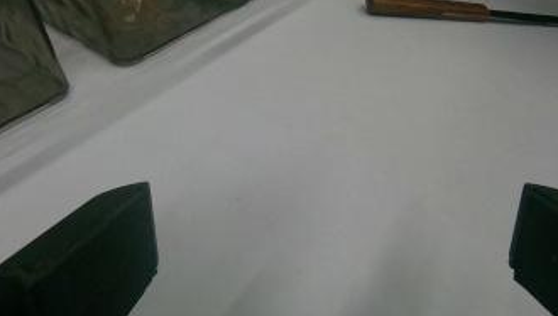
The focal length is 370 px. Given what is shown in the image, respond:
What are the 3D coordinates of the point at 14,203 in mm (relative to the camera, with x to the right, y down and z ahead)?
(-104, 18, 149)

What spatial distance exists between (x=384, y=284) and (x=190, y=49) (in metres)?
0.173

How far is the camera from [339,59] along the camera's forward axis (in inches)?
9.25

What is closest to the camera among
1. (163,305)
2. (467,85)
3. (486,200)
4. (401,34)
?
(163,305)

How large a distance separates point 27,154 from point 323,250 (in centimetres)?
13.5

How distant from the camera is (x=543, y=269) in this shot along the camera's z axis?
0.074 meters

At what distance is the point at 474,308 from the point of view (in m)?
0.135

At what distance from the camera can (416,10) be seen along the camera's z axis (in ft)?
0.904

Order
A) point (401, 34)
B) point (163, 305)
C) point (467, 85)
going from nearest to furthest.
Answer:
point (163, 305) → point (467, 85) → point (401, 34)

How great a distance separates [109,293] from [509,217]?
170mm

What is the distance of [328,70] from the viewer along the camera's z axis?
0.744 feet

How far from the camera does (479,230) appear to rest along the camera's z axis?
158 millimetres

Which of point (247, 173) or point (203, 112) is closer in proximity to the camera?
point (247, 173)

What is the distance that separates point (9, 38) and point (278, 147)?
0.120 metres

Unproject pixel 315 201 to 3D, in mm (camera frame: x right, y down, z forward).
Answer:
(16, 20, 162)

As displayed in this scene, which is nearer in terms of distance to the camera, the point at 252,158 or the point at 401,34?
the point at 252,158

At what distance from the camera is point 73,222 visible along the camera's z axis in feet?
0.222

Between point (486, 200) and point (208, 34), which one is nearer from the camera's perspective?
point (486, 200)

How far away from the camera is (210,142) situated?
0.589ft

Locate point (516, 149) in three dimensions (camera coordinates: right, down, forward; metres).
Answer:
(0.132, -0.005, 0.196)

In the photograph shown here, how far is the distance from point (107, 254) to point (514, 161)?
0.657ft

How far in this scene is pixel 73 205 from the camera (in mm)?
150

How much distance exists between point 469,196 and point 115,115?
177 millimetres
